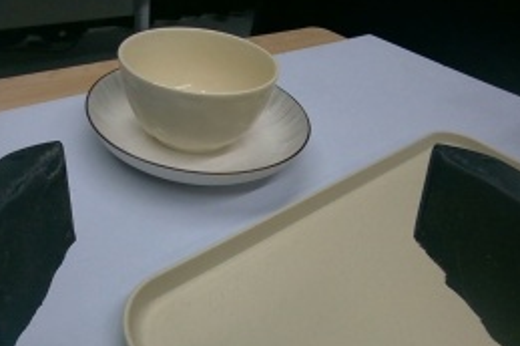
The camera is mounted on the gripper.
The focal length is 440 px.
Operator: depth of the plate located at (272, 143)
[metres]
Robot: approx. 0.365 metres
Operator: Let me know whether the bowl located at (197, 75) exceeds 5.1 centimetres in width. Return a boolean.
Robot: true
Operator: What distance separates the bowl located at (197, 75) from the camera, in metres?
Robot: approx. 0.385 metres
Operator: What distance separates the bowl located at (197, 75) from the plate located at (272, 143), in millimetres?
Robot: approx. 91 millimetres
